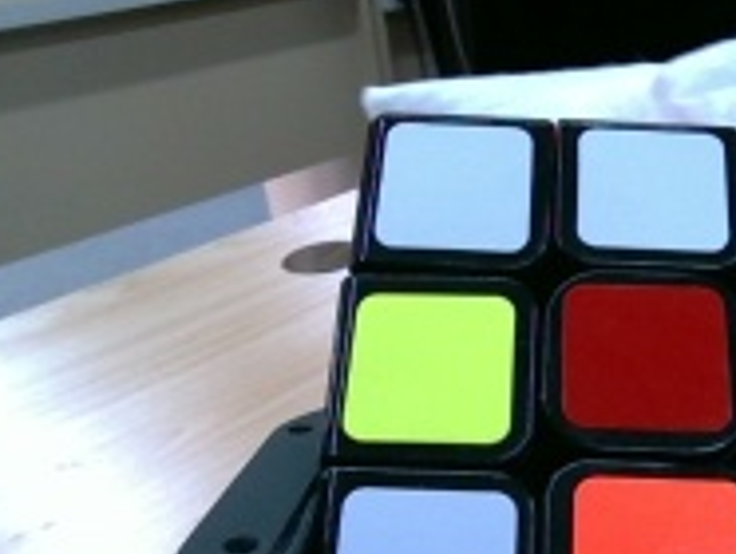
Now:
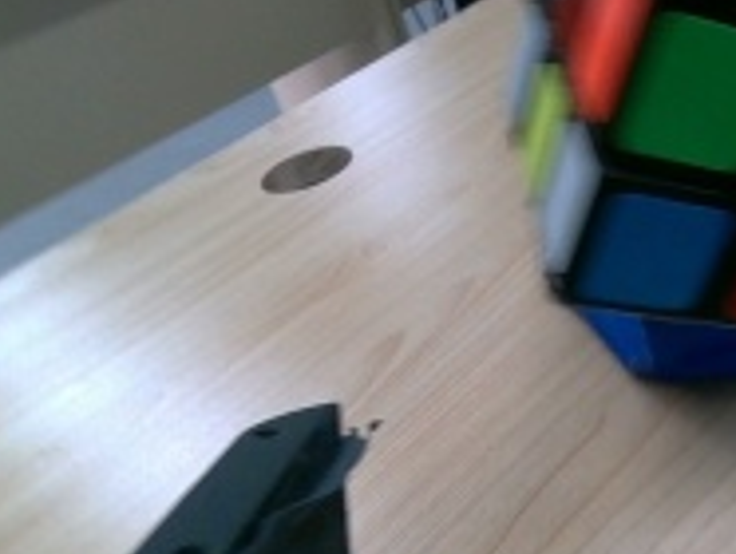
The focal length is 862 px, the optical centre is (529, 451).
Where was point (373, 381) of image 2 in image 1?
hidden
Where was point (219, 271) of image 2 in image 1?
[237, 332]
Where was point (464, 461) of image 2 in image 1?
hidden
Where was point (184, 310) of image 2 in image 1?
[201, 362]
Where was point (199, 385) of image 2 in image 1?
[213, 428]
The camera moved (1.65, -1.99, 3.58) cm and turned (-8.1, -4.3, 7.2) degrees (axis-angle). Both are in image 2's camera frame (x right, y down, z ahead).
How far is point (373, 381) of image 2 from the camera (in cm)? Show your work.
Same point in image 1: hidden, so can't triangulate
Depth by eye ≈ 29.1 cm
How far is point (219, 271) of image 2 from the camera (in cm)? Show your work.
Same point in image 1: (237, 332)
Lens distortion: small
Corrected for the turn = (237, 332) rotated by (8.1, 4.3, -7.2) degrees = (280, 243)
Shift in x = 280 - 219 = 61 px
Pixels from centre = 280 - 529 = -249 px
Depth = (focal length × move right - pixels from centre × move ahead) / shift = (862 × 1.65 - (-249) × 3.58) / 61 = (1422.3 - (-891.42)) / 61 = 2313.72 / 61 = 37.9 cm
